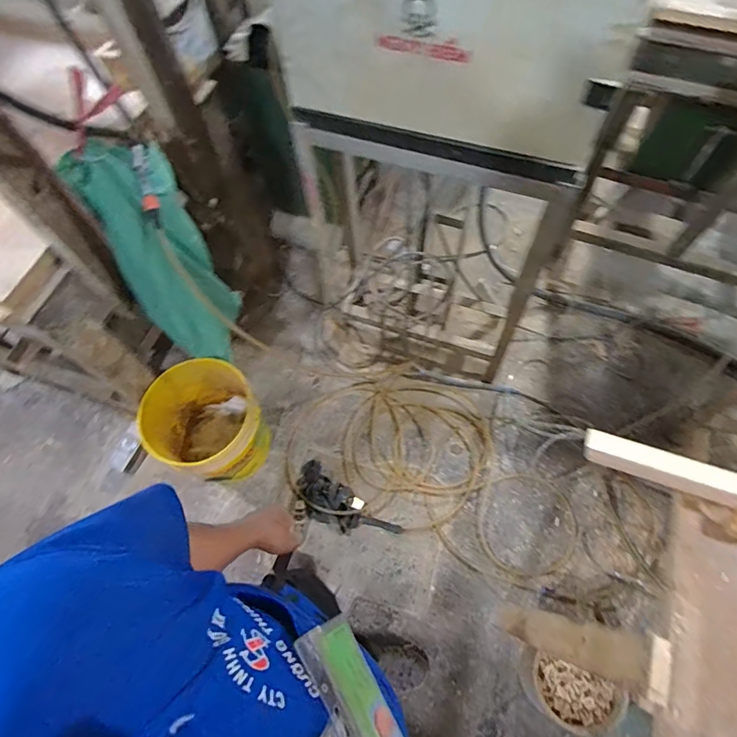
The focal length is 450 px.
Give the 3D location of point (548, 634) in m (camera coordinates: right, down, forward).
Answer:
(0.374, 0.554, 0.947)

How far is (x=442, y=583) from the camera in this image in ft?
4.548

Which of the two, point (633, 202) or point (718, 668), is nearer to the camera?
point (718, 668)

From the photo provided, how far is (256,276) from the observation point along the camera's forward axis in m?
1.801

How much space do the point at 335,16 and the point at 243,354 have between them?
47.63 inches

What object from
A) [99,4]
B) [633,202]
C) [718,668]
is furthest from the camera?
[633,202]

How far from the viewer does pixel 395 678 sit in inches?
48.36

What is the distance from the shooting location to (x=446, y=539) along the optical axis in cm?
143.3

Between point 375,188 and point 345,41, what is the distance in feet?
4.083

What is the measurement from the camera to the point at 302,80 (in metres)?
0.876

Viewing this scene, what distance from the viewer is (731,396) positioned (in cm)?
130.5

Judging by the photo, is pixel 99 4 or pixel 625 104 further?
pixel 625 104

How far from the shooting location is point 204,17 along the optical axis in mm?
1702

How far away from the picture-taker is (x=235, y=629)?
27.4 centimetres

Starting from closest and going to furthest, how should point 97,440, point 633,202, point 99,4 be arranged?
point 99,4
point 97,440
point 633,202

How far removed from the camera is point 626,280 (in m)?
1.861

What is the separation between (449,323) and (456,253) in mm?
384

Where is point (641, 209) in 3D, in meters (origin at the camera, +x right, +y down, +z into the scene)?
(1.182, -0.689, 1.968)

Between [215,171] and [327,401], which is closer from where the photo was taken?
[215,171]

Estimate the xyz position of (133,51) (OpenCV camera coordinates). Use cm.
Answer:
(-48.4, -65.3, 93.6)

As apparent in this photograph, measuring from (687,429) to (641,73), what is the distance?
103.2cm

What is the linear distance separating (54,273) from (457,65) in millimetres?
879

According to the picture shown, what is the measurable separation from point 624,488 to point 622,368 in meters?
0.452
